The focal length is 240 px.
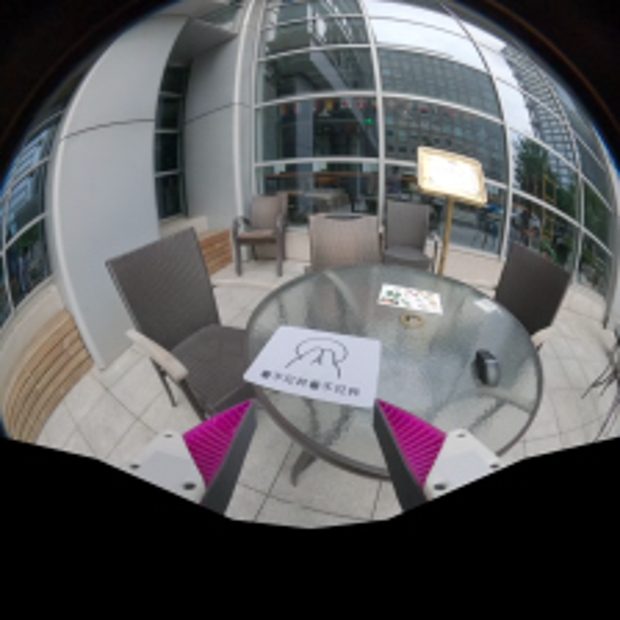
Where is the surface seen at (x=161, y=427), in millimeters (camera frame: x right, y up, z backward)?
(-875, -697, -1093)

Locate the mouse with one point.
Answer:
[488, 363]

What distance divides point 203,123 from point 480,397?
4.221 meters

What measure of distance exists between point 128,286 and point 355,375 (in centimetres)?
99.3

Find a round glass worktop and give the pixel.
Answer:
[416,355]

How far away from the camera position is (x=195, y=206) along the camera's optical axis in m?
3.235

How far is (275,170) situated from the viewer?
326.2 cm

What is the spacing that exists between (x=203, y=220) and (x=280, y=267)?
1527mm

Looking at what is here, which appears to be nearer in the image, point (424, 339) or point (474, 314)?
point (424, 339)

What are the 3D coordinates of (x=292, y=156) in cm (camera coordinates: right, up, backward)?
(-27.1, 223.6, -303.0)

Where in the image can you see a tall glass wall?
(361, 112)

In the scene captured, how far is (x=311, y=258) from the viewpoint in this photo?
1.623 metres

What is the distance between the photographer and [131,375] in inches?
56.57

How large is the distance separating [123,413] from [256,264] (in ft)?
8.607

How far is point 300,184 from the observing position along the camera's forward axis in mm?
3281

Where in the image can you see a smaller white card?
(411,297)

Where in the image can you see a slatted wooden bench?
(34, 347)

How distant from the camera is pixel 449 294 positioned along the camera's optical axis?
790 millimetres

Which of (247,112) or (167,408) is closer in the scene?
(167,408)

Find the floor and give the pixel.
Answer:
(112, 416)

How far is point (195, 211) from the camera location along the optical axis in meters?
3.284

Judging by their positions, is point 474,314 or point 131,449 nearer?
point 474,314

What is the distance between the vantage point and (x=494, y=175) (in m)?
1.990
